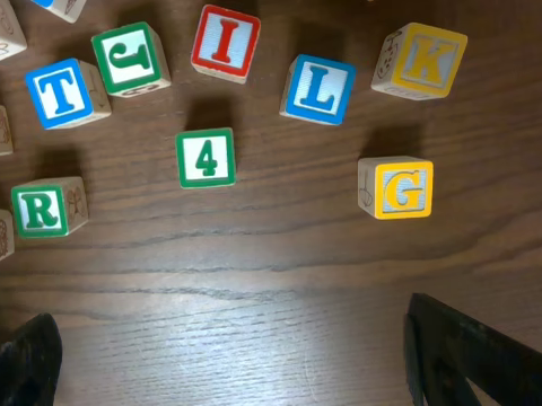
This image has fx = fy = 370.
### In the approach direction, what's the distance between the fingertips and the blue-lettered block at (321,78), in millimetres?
Roughly 121mm

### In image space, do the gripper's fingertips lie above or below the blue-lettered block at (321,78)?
Below

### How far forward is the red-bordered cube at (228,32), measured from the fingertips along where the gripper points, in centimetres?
Roughly 12.8cm

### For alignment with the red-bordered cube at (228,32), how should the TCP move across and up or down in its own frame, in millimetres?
Right by 3mm, up by 72mm

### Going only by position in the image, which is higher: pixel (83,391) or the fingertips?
The fingertips

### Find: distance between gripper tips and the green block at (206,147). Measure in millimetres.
Roughly 118mm

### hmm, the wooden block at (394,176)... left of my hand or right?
Right

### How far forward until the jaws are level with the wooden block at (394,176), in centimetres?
Roughly 10.9cm

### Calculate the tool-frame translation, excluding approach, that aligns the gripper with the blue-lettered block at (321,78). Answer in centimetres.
Right by 4.9cm, up by 5.1cm

